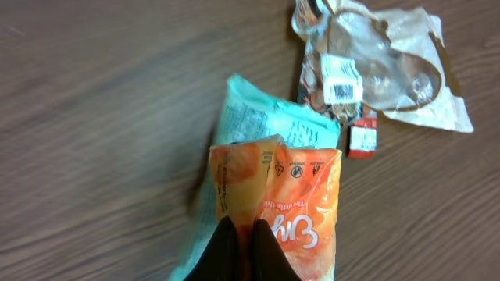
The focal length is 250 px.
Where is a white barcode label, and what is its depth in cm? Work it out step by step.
Position in the image: (342, 81)
Edges: (340, 57), (344, 103)
Size in pixels = sqrt((344 - 340)**2 + (103 - 57)**2) = 46 px
Real size ~ 4.8 cm
Depth = focal length * real size / size in pixels = 250 * 4.8 / 46 = 26.1 cm
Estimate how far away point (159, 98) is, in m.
0.239
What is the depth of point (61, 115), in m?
0.218
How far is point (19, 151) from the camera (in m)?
0.208
